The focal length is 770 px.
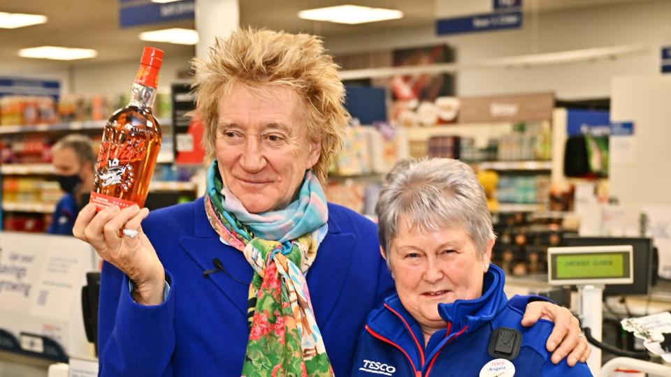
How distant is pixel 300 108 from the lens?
6.08 feet

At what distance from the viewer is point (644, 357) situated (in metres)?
2.78

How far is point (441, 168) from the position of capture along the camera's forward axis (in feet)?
5.83

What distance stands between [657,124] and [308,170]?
5.37 m

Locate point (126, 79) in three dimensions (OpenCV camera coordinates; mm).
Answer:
(-5220, -2719, 19266)

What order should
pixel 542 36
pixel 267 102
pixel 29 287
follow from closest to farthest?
pixel 267 102
pixel 29 287
pixel 542 36

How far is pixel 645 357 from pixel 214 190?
5.56ft

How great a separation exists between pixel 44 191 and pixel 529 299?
30.0 ft

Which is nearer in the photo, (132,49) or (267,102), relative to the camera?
(267,102)

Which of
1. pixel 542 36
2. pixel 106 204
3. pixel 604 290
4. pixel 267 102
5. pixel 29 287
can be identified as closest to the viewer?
pixel 106 204

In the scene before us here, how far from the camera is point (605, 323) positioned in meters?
4.41

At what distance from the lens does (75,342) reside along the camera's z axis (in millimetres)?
3186

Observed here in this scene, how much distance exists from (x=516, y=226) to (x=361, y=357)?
3.91m

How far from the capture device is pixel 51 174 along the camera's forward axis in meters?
10.1

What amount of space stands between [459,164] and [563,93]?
12213 millimetres

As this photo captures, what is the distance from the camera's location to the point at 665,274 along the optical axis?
5.23m

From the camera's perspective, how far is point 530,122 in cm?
1061

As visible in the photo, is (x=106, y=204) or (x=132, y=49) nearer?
(x=106, y=204)

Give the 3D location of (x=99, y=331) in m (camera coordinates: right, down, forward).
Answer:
(-0.54, 0.33, 1.77)

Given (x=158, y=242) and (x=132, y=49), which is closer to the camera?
(x=158, y=242)

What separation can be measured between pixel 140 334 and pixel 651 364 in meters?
1.36

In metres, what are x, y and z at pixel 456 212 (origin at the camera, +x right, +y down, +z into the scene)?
(0.27, 0.05, 1.71)

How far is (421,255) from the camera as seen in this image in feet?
5.72
